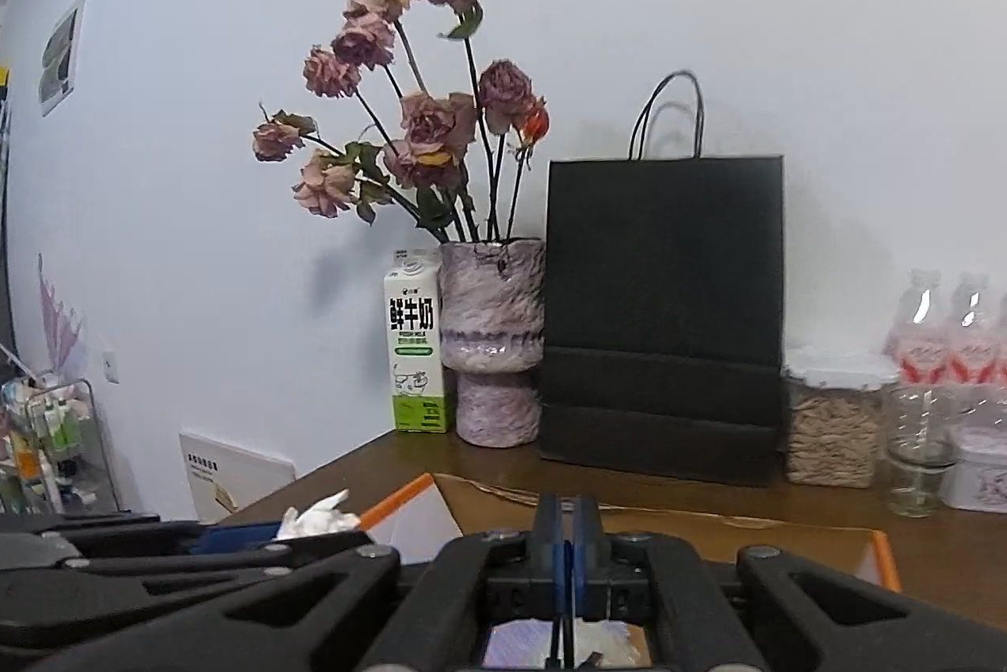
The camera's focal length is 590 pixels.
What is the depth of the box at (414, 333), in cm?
76.6
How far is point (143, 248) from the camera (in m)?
1.121
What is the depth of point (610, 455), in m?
0.642
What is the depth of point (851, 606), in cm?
7.3
